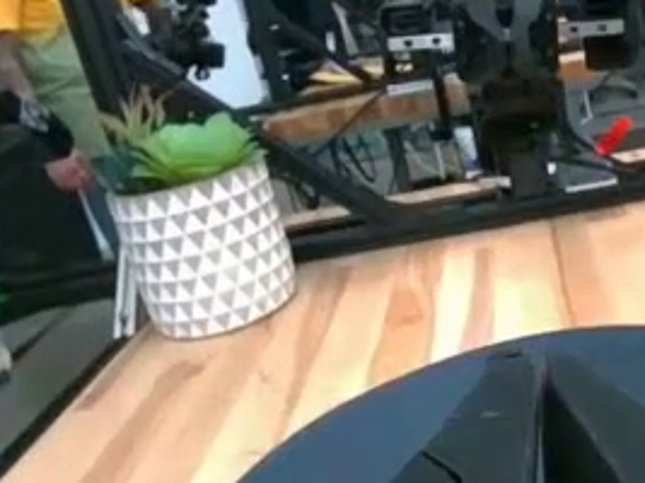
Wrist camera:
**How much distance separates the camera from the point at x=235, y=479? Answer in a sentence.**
From the lens, the point at x=235, y=479 is about 18.0 inches away.

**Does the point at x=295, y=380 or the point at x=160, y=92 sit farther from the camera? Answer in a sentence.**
For the point at x=295, y=380 versus the point at x=160, y=92, the deeper object is the point at x=160, y=92.

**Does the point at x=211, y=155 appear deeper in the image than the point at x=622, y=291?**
yes

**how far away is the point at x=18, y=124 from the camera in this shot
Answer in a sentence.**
The image puts the point at x=18, y=124 at a depth of 34.1 inches.

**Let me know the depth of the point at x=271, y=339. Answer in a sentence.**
Looking through the camera, the point at x=271, y=339 is about 25.0 inches away.

